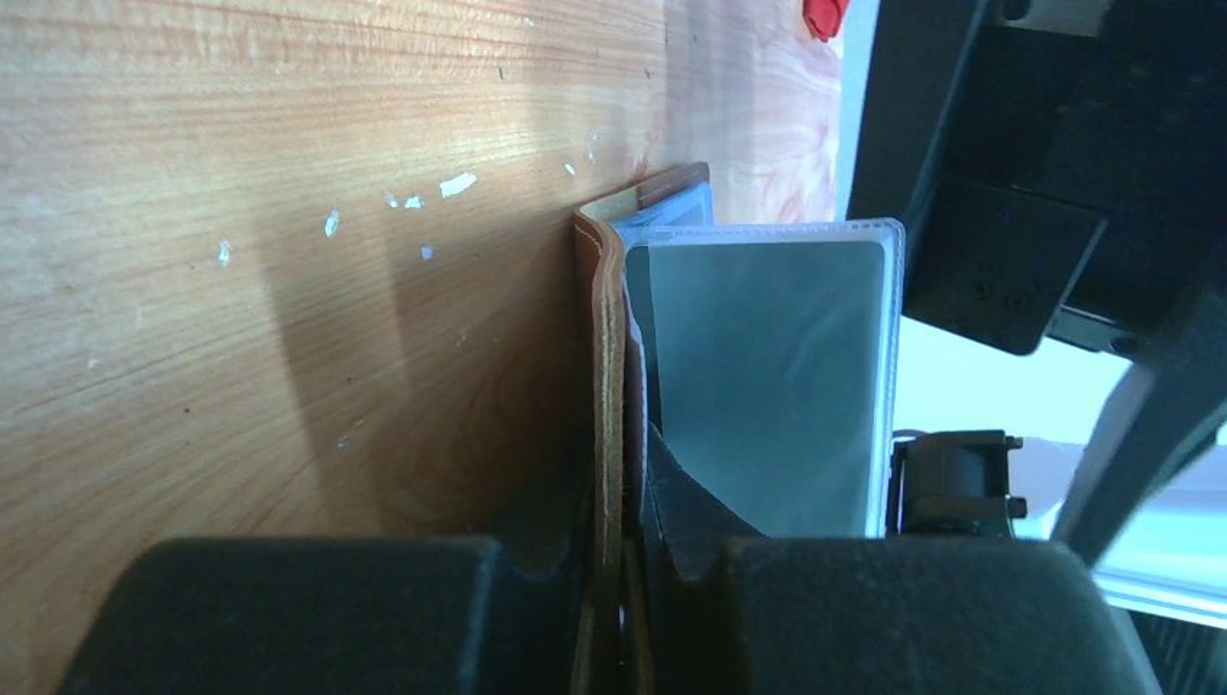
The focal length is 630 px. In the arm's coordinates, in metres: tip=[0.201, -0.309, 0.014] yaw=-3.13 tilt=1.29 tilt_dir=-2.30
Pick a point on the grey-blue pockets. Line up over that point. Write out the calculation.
Grey-blue pockets: at (767, 362)
Where the gripper would land: (621, 431)
Gap right in the picture ≈ 0.000 m
Gap up in the picture ≈ 0.018 m
Picture right, in the arm's axes = (cos(yaw), sin(yaw)) = (cos(-3.13), sin(-3.13)) = (-1.000, -0.012)
Picture up, in the arm's axes = (-sin(yaw), cos(yaw)) = (0.012, -1.000)
Move = gap right · picture right + gap up · picture up = 0.000 · (-1.000, -0.012) + 0.018 · (0.012, -1.000) = (0.000, -0.018) m
New position = tip + move = (0.201, -0.309) + (0.000, -0.018) = (0.201, -0.327) m
Length of the move = √(0.000² + (-0.018)²) = 0.018 m
Lined up before moving (within 0.02 m)? 0.018 < 0.02, so yes
